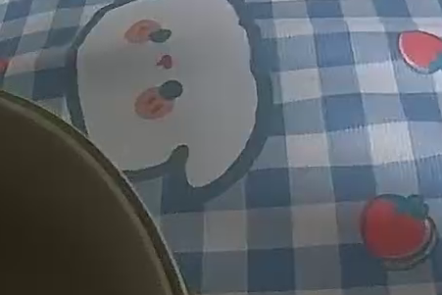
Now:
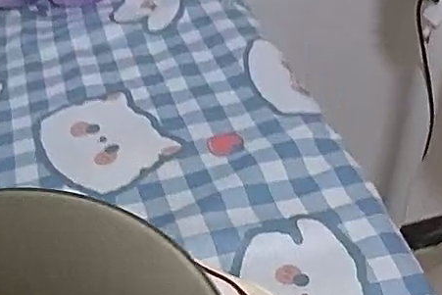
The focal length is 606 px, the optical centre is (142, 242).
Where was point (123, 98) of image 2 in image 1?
out of view
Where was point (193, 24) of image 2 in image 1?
out of view
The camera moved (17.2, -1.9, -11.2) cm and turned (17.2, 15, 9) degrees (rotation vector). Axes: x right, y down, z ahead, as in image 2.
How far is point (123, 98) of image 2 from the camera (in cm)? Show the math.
In image 1: out of view, so can't triangulate
Depth by eye ≈ 42.9 cm
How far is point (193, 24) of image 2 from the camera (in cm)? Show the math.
In image 1: out of view, so can't triangulate
Depth by eye ≈ 47.7 cm
